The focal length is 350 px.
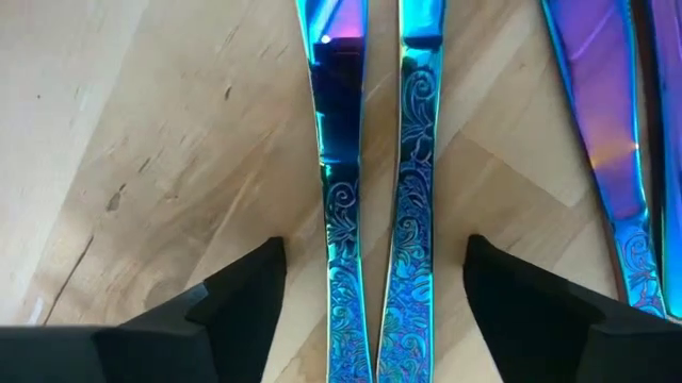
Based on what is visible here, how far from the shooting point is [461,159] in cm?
9.5

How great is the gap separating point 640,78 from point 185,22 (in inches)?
4.55

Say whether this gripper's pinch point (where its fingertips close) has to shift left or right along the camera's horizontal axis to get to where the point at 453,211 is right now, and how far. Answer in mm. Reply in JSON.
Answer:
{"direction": "right", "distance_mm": 21}

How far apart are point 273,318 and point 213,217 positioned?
0.03 m

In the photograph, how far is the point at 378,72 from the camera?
0.09 metres

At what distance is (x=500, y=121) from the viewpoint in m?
0.09

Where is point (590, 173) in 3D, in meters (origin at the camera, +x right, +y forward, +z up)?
(0.069, 0.095, 0.006)

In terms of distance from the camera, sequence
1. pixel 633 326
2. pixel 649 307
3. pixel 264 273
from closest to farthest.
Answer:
1. pixel 633 326
2. pixel 264 273
3. pixel 649 307

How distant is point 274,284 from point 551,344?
0.211 feet

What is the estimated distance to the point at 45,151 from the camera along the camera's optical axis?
3.82 inches

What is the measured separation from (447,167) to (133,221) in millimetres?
94

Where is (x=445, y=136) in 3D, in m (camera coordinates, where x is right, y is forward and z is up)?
(0.027, 0.093, 0.016)

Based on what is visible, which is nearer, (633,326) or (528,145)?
(633,326)

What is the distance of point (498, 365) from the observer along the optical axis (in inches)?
3.38

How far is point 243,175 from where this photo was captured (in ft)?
0.32

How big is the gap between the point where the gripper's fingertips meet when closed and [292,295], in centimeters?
2.9

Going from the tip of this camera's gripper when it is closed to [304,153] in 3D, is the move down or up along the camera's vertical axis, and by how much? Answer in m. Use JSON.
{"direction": "up", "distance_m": 0.030}

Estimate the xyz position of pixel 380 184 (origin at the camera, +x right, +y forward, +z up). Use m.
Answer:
(0.010, 0.097, 0.003)

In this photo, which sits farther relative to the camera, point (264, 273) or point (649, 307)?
point (649, 307)

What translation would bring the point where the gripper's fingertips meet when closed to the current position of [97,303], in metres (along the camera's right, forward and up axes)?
(-0.092, 0.003, -0.017)

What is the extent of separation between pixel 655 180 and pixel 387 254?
3.03 inches

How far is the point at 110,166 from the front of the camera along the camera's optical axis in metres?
0.10

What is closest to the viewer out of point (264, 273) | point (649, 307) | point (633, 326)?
point (633, 326)

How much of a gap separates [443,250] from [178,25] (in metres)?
0.10

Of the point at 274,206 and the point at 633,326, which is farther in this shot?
the point at 274,206

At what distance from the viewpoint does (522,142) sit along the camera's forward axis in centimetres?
9.3

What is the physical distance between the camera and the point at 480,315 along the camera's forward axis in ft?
0.31
